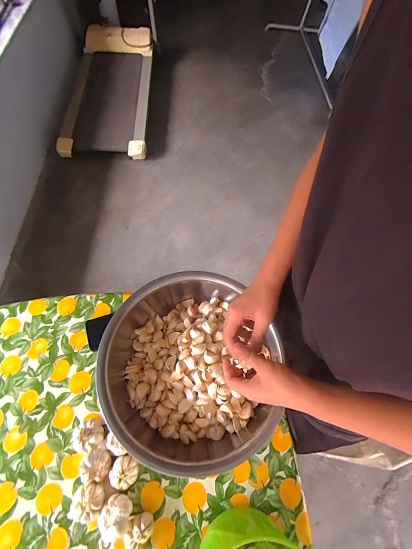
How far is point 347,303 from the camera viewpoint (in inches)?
10.31

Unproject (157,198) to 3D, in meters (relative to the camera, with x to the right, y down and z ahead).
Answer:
(-0.334, -0.524, 1.694)

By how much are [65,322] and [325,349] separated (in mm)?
592

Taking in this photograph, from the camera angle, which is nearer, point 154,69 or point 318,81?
point 154,69

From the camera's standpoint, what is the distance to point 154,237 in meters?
1.550

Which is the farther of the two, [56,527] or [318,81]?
[318,81]

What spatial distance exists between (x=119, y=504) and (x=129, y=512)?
2.6 centimetres

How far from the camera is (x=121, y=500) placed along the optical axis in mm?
465

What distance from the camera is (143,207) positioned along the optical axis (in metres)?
1.636

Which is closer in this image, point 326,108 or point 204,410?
point 204,410

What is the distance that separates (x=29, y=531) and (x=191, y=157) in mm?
1817

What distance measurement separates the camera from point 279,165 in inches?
72.45

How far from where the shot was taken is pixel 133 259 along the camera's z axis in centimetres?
144.0

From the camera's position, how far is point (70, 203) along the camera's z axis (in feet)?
5.149

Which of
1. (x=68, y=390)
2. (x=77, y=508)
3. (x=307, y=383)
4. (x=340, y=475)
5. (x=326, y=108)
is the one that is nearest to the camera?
(x=307, y=383)

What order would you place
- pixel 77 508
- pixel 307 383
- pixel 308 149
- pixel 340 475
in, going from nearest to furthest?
pixel 307 383 < pixel 77 508 < pixel 340 475 < pixel 308 149

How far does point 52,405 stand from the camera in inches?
21.60

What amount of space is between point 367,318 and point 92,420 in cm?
55.4

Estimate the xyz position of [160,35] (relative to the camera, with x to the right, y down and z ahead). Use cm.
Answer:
(-39.3, -205.8, 212.2)

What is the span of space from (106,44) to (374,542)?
3469 mm

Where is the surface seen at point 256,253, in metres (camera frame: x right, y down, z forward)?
(0.317, -0.134, 1.565)

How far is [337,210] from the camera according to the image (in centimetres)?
27.4

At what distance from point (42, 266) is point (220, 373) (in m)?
1.703
